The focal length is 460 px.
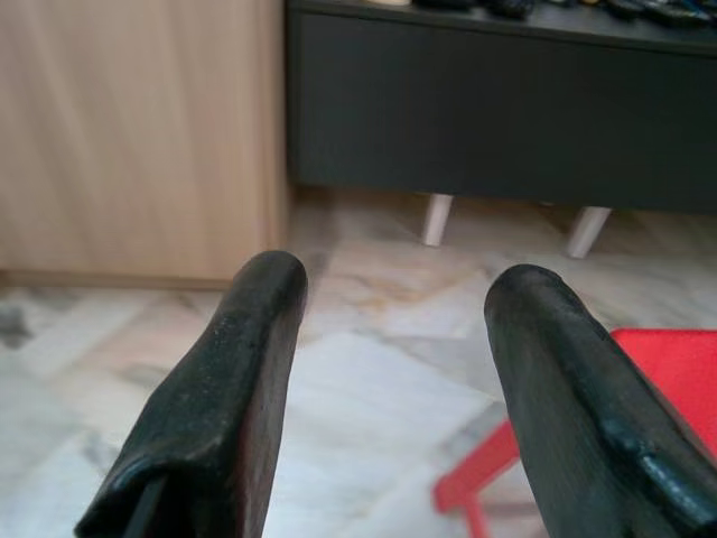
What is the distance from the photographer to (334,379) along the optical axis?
852 mm

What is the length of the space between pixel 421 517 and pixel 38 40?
2.823ft

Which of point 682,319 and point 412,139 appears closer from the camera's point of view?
point 412,139

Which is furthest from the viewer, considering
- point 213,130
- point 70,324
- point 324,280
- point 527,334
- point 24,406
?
point 324,280

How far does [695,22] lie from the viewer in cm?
88.9

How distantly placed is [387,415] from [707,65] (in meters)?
0.872

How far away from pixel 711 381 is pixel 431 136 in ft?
2.090

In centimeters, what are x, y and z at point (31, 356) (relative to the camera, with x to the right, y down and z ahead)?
(-60.3, 16.0, 82.0)

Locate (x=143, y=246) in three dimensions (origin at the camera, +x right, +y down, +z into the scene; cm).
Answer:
(-39.6, -4.3, 82.0)

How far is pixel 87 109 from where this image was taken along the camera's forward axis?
0.646 m

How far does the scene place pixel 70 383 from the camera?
793 mm

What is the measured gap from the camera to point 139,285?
36.19 inches

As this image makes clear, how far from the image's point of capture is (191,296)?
0.954 metres

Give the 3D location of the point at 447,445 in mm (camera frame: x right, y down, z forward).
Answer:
(152, 307, 782)

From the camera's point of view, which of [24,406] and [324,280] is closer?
[24,406]

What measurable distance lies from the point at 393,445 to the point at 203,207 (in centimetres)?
52.3

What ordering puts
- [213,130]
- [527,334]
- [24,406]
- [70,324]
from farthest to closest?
[70,324] → [24,406] → [213,130] → [527,334]

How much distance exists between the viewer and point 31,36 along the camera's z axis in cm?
57.9

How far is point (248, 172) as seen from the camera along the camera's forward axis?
72.6 centimetres

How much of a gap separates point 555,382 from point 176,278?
898 millimetres

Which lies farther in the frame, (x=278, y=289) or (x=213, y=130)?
(x=213, y=130)

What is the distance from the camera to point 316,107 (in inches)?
32.90

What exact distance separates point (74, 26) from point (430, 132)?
59.0 centimetres
